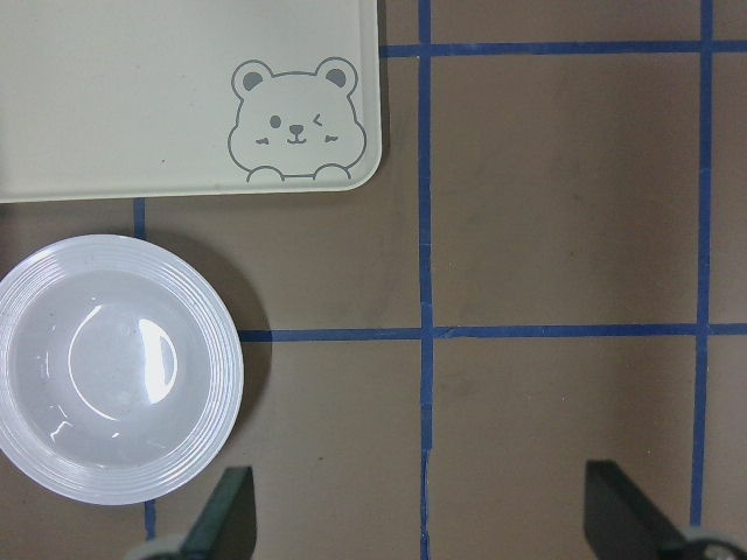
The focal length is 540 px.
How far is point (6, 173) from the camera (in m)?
0.46
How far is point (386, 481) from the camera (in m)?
0.48
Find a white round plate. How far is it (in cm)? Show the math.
Position in the image: (123, 364)
Edges: (121, 237), (121, 503)
Size in pixels = 503 - 237 = 266 px
Real size ~ 22.4 cm
Depth = focal length * real size / size in pixels = 540 * 22.4 / 266 = 45.5 cm
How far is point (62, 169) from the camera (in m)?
0.46
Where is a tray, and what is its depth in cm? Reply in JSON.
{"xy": [135, 98], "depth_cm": 45.4}
